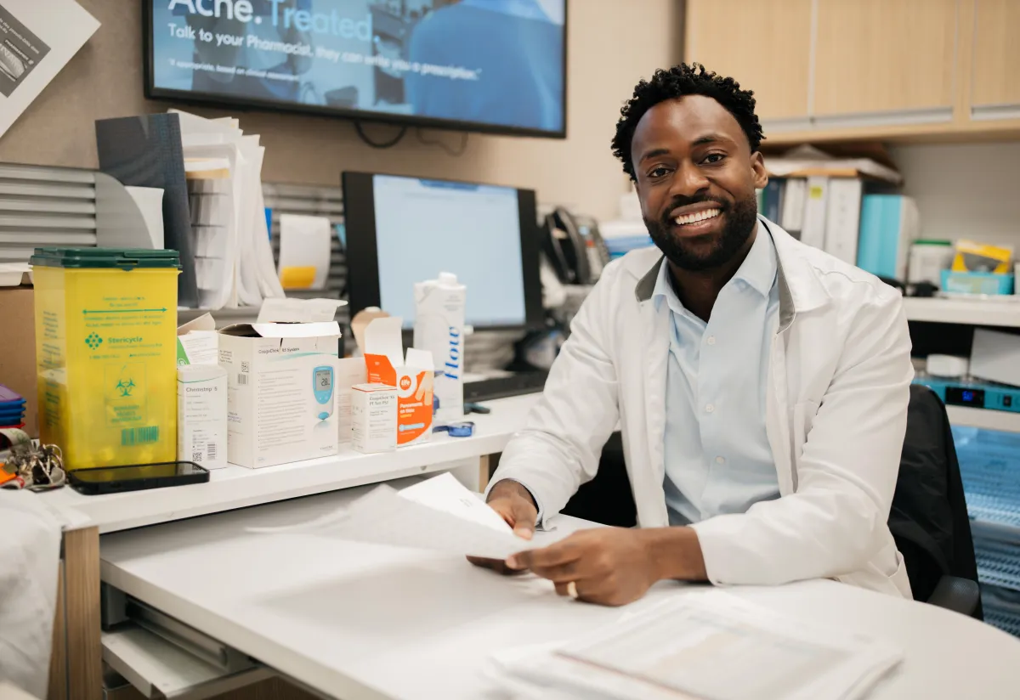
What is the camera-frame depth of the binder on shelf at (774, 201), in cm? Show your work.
Opposite edges: (775, 178), (770, 220)
True size parallel to the image plane: about 13.8 cm
Apparent size = sqrt((775 - 770)^2 + (220 - 178)^2) = 42 px
Focal length: about 880 px
Distance from the camera = focal length * true size / apparent size = 880 * 13.8 / 42 = 289.1 cm
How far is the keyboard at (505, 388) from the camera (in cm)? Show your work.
Opposite edges: (464, 392), (546, 379)
True size parallel to the image plane: about 17.7 cm
Apparent size = sqrt((546 - 464)^2 + (392 - 379)^2) = 83 px
Distance from the camera = focal length * true size / apparent size = 880 * 17.7 / 83 = 187.7 cm
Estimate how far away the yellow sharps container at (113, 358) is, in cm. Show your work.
Opposite edges: (103, 248), (103, 467)
True size parallel to the image plane: about 28.1 cm
Apparent size = 467 - 248 = 219 px
Distance from the camera = focal length * true size / apparent size = 880 * 28.1 / 219 = 112.9 cm
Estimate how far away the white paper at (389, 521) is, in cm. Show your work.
Opposite edges: (247, 528), (506, 555)
True size parallel to the image plane: about 26.8 cm
Apparent size = sqrt((506 - 247)^2 + (555 - 528)^2) = 260 px
Distance from the camera = focal length * true size / apparent size = 880 * 26.8 / 260 = 90.7 cm
